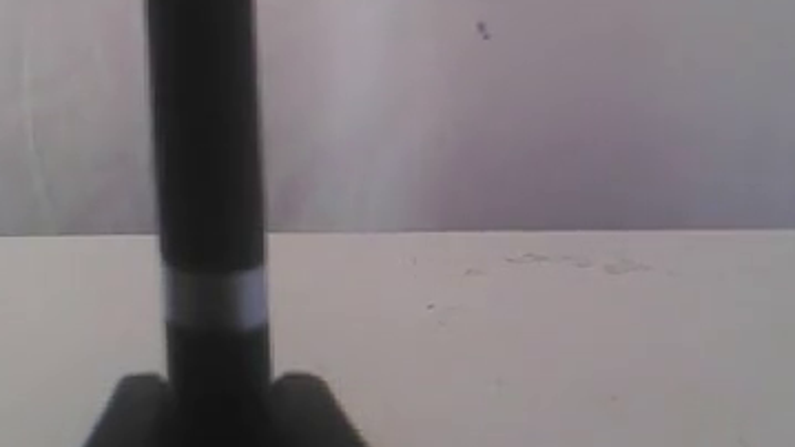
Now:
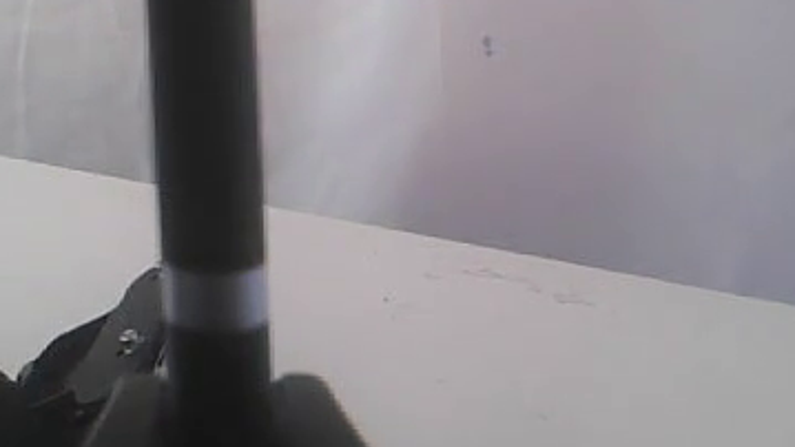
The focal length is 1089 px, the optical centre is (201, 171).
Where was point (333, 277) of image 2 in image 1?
[371, 295]
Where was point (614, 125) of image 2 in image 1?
[628, 83]
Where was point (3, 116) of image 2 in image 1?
[24, 197]
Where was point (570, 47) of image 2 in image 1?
[565, 14]
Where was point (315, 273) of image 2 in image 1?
[352, 294]
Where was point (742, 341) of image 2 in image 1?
out of view
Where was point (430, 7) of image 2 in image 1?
[417, 3]
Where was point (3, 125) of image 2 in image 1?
[26, 206]
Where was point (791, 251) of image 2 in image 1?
out of view
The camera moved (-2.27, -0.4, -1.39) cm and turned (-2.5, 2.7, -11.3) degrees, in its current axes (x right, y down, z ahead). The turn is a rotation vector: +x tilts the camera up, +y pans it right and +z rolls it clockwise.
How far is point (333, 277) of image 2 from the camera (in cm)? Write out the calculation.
Match in image 1: (371, 295)
Lens distortion: small
Corrected for the turn = (371, 295) rotated by (2.5, -2.7, 11.3) degrees = (296, 272)
Parallax in x = 296 - 333 = -37 px
Pixels from centre = 296 - 201 = 95 px
Depth = (focal length * move right - pixels from centre * move ahead) / parallax = (1089 * (-2.27) - 95 * (-1.39)) / (-37) = (-2472.03 - (-132.05)) / (-37) = -2339.98 / (-37) = 63.2 cm
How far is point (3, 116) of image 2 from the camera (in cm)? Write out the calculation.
Match in image 1: (24, 197)
Lens distortion: small
Corrected for the turn = (24, 197) rotated by (2.5, -2.7, 11.3) degrees = (-26, 109)
Parallax in x = -26 - 3 = -29 px
Pixels from centre = -26 - 201 = -227 px
Depth = (focal length * move right - pixels from centre * move ahead) / parallax = (1089 * (-2.27) - (-227) * (-1.39)) / (-29) = (-2472.03 - 315.53) / (-29) = -2787.56 / (-29) = 96.1 cm
